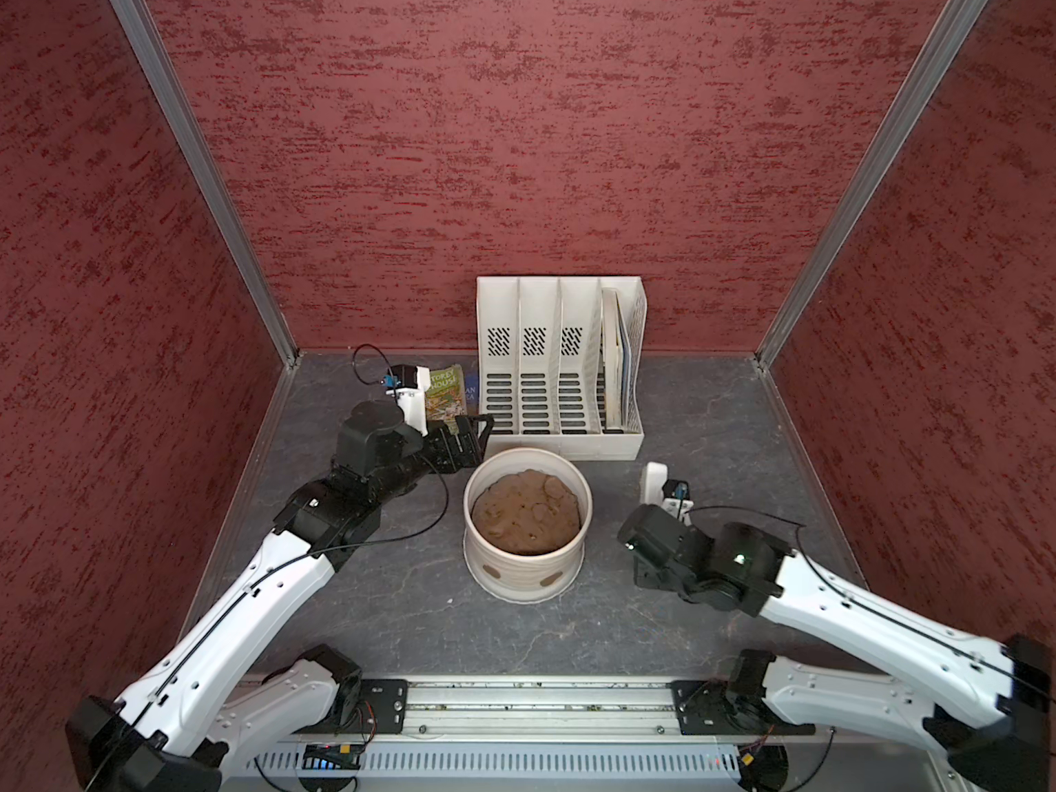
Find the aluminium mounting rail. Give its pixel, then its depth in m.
(453, 713), 0.762 m
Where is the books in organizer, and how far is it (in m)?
(616, 352), 0.918 m
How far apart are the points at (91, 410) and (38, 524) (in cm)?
15.4
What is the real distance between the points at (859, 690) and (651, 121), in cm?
85.8
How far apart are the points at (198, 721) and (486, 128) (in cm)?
87.8
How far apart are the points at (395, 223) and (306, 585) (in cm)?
74.0
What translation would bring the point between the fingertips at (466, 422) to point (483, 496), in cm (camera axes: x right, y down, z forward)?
1.8, 13.8, 15.6
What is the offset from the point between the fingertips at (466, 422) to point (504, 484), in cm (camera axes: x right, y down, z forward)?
5.5, 11.9, 17.0
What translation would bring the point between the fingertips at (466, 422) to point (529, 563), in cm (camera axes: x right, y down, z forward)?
9.2, 20.8, 1.3
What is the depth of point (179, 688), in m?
0.401
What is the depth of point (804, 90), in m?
0.812
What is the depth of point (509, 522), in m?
0.829
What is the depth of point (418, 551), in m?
0.917
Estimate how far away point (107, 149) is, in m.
0.702
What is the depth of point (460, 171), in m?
0.912
